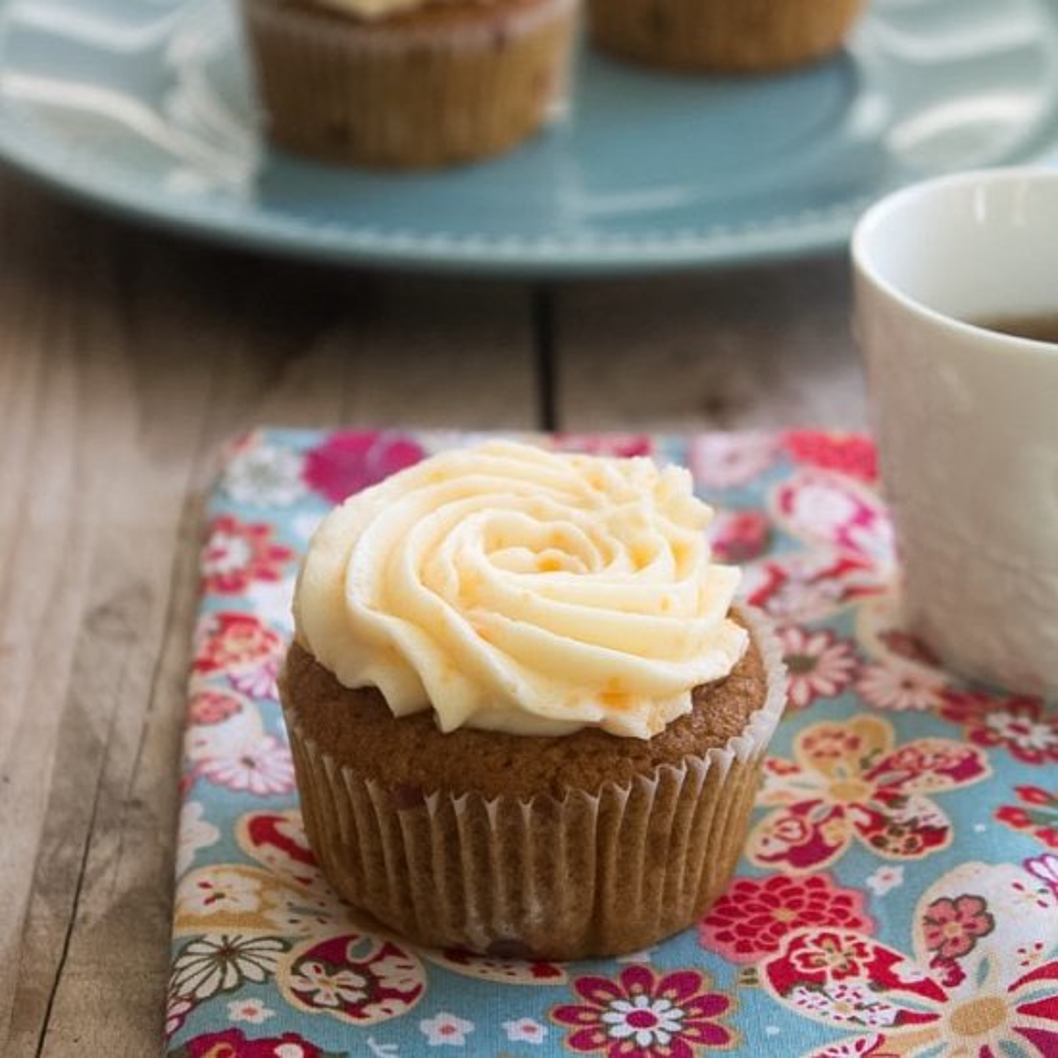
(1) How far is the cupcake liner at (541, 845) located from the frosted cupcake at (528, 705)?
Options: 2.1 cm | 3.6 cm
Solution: 2.1 cm
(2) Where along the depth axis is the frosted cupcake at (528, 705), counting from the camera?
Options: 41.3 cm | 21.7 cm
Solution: 41.3 cm
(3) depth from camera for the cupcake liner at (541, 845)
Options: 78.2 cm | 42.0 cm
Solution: 42.0 cm
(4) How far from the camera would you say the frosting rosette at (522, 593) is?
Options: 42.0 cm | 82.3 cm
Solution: 42.0 cm
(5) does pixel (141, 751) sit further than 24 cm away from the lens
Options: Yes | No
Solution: Yes
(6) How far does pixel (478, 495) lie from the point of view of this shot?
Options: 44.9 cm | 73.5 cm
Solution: 44.9 cm
